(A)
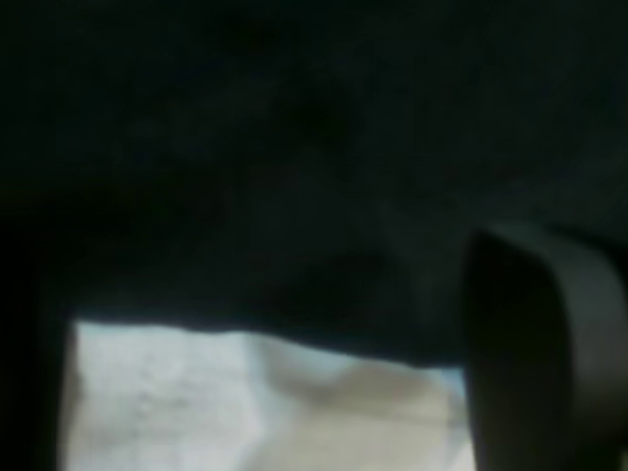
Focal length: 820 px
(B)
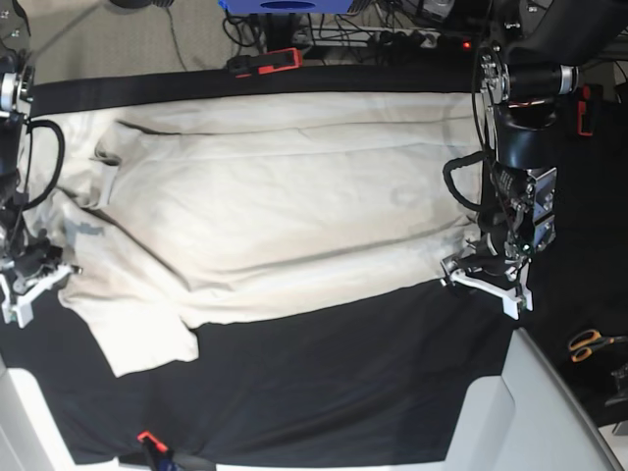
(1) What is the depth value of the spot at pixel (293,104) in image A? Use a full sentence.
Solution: The scene depth at the spot at pixel (293,104) in image A is 0.138m.
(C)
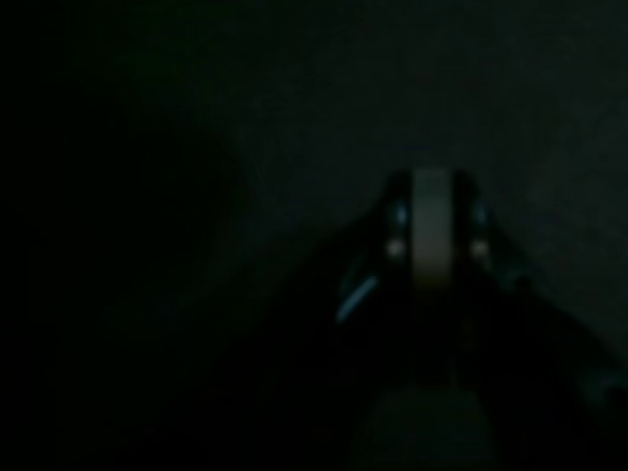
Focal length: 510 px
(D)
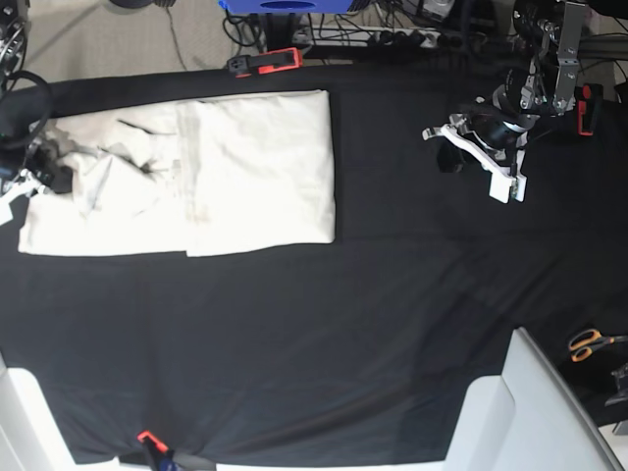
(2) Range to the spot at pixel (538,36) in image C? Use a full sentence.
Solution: The z-distance from the camera to the spot at pixel (538,36) in image C is 0.159m.
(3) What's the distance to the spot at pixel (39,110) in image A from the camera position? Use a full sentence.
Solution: By my estimate, the spot at pixel (39,110) in image A is 0.128m from the camera.
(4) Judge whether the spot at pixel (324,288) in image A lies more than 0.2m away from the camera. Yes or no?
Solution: No.
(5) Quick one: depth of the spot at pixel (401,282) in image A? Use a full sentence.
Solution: The scene depth at the spot at pixel (401,282) in image A is 0.139m.
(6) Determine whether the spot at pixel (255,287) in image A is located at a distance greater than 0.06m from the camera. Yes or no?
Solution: Yes.
